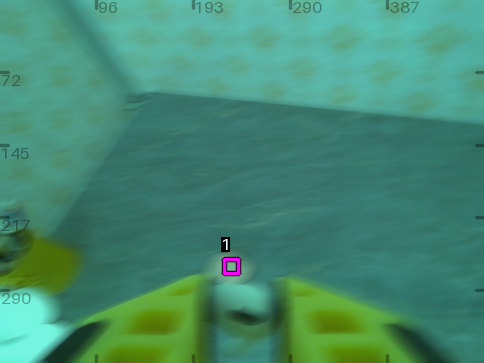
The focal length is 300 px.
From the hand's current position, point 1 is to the left.
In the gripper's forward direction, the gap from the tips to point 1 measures 0.294 m.
